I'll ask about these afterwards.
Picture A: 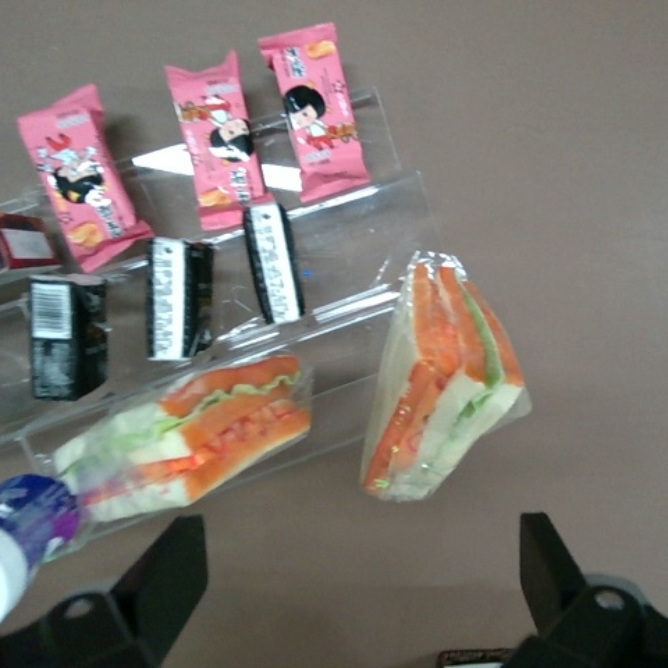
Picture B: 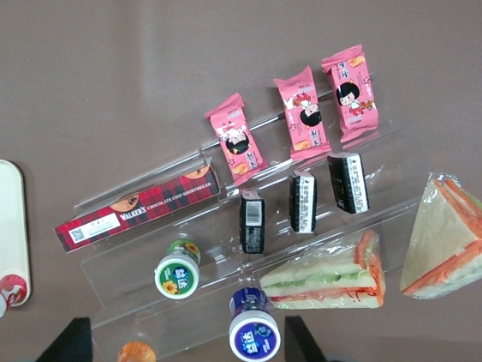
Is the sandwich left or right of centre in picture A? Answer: left
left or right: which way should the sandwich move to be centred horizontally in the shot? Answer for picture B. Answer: left
